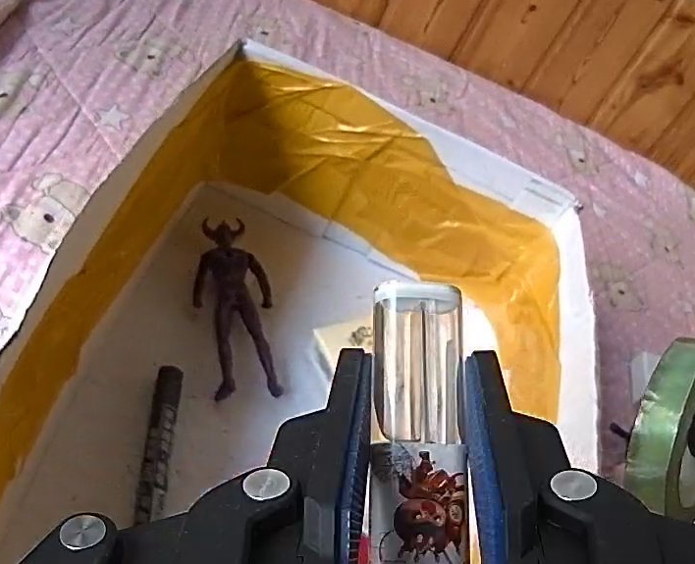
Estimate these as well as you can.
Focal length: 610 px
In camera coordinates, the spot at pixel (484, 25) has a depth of 60.7 centimeters.
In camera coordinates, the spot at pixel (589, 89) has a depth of 63.1 centimeters.
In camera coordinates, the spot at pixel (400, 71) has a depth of 59.0 centimeters.
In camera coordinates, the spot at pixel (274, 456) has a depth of 9.5 centimeters.
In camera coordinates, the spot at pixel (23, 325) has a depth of 18.9 centimeters.
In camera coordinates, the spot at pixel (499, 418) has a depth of 9.9 centimeters.
